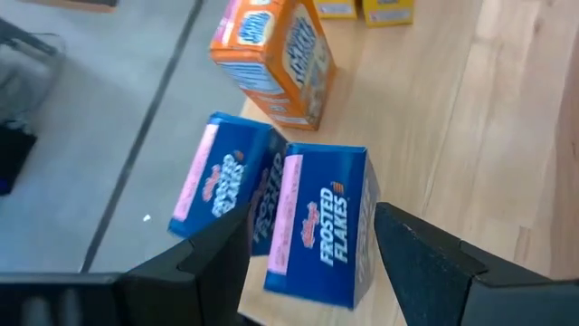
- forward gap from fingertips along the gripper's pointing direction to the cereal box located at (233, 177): 4.3 cm.
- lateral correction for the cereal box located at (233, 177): Left.
